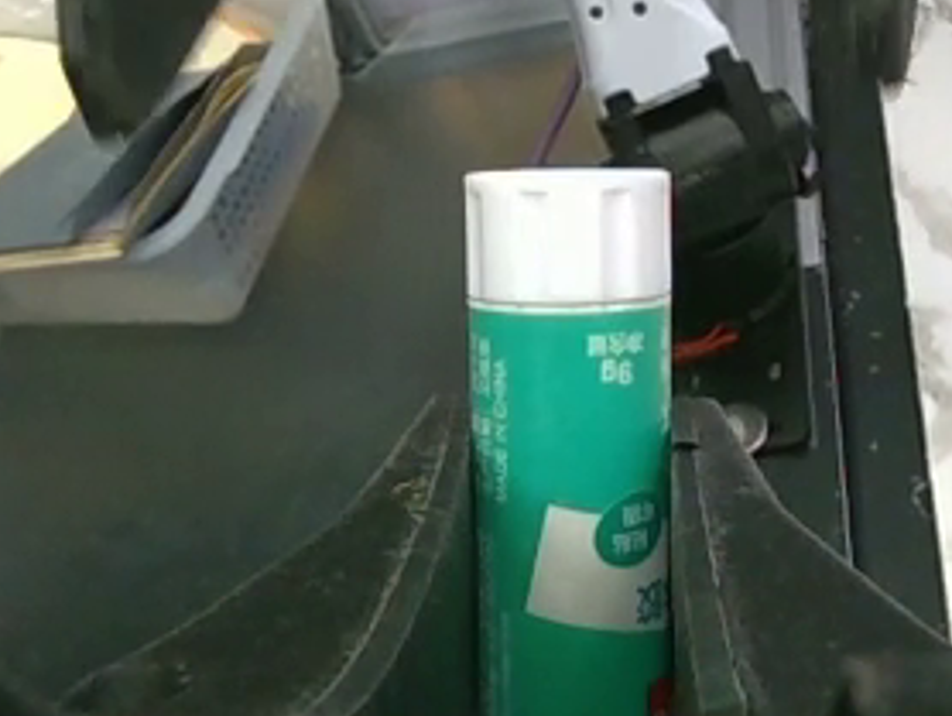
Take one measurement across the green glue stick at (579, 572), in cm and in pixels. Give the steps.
Real size ≈ 1.3 cm
Endpoints: (479, 574), (664, 572)
Apparent size = √((664 − 479)² + (574 − 572)²) = 185 px
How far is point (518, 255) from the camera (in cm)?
11.8
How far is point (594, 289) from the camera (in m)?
0.117
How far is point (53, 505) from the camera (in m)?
0.711
